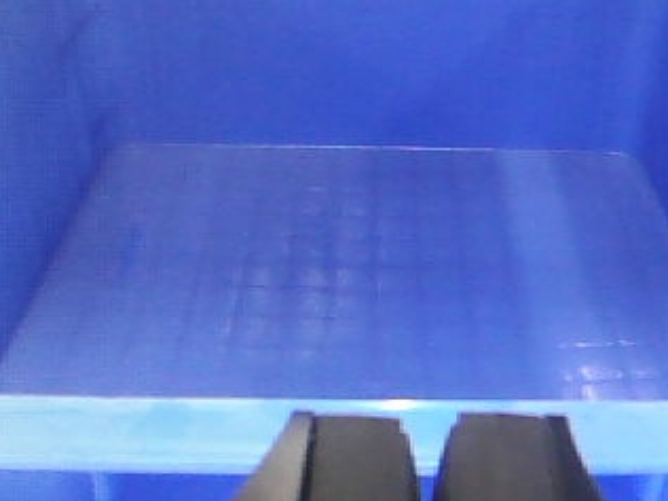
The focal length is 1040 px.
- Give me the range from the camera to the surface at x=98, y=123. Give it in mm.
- 535 mm.
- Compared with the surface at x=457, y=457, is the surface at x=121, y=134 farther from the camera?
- Yes.
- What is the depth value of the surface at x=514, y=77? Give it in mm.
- 544 mm.
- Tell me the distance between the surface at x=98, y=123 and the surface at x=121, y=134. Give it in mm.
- 32 mm.
